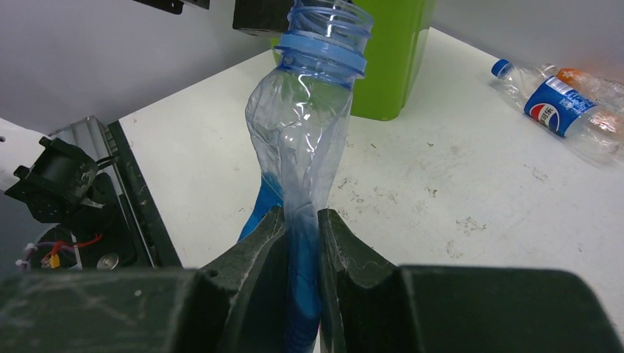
the point at x=20, y=184 camera range = 0.361 metres.
estimated depth of the point at x=81, y=196 = 0.409 metres.
the point at x=430, y=261 distance from lens = 0.404 metres.
less depth (the point at x=240, y=258 vs the point at x=618, y=142) = The point at x=240, y=258.
the point at x=607, y=218 or the point at x=174, y=134 farther away = The point at x=174, y=134.
3D dist the point at x=607, y=218 to the point at x=618, y=142 = 0.126 metres.
estimated 3D distance, the point at x=81, y=196 to the point at x=20, y=184 = 0.062 metres.
